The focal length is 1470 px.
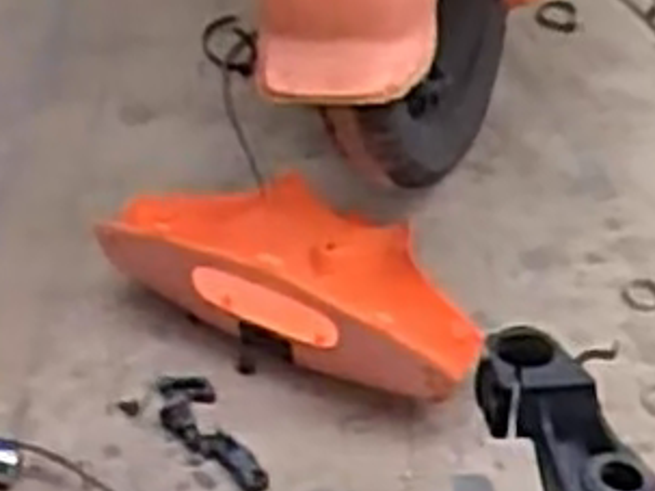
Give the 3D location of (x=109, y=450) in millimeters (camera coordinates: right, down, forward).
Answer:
(-151, 142, 1011)

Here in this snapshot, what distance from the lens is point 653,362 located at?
1114 mm

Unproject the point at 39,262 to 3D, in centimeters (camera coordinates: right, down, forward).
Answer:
(-20.9, 1.3, 106.8)

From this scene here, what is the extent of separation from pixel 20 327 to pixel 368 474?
0.272 m

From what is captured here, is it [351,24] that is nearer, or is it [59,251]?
[351,24]

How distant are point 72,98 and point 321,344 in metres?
0.364

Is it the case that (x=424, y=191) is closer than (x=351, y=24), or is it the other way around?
(x=351, y=24)

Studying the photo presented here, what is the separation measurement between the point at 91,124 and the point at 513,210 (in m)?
0.361

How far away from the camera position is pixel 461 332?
106.6 cm

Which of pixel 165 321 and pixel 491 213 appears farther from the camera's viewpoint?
pixel 491 213

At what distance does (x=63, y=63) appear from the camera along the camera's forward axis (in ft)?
4.089

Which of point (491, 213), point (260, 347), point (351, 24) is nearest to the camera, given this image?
point (351, 24)

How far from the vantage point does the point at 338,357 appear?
103.5 cm

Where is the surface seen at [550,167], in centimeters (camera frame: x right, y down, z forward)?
(18.3, -6.4, 122.0)

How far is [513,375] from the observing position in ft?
2.167

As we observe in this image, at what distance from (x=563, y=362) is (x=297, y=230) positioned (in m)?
0.455

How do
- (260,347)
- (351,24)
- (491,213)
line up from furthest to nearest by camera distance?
(491,213)
(260,347)
(351,24)

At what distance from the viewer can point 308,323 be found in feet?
3.335

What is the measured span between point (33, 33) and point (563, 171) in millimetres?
462

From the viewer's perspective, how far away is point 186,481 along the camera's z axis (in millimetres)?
998

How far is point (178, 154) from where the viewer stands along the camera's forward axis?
122.3 cm

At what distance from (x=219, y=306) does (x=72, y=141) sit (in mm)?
293

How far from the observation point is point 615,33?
4.359 ft
